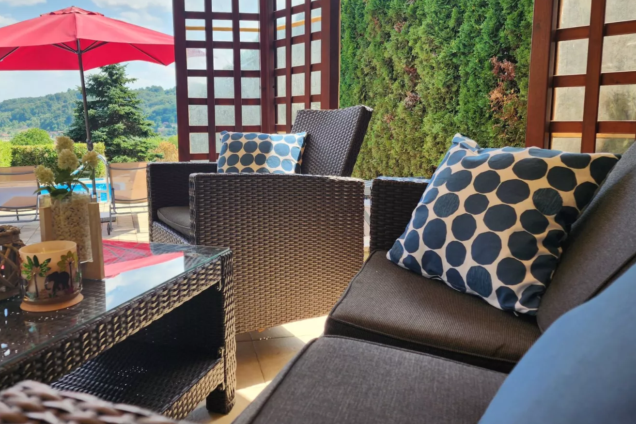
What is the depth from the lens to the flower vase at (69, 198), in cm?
112.2
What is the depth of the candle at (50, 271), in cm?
101.0
